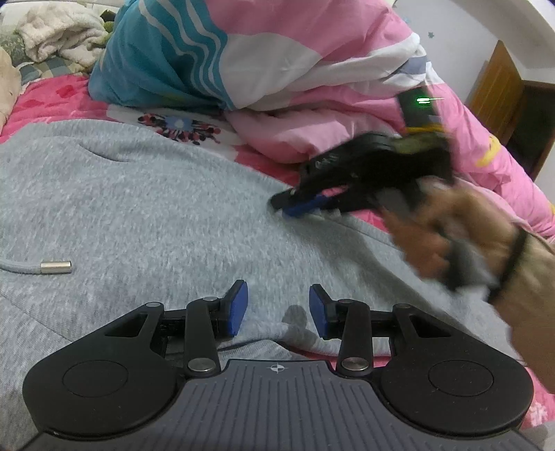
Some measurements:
Less than 13 cm between the lens and point (403, 332)?
Yes
Let me know the depth of point (167, 106). Answer in cm.
Estimated at 36 cm.
What's the z-distance of point (161, 288) from the camera? Answer in cm.
It's roughly 13 cm from the lens.
Which sits further from the lens, point (74, 238) or point (220, 202)?
Point (220, 202), it's more distant.
Camera-wise, point (424, 33) or point (122, 143), which is closer?
Should be point (122, 143).
Quick check: how far is point (161, 288) from point (122, 143)? Answer in cm.
Roughly 18 cm.
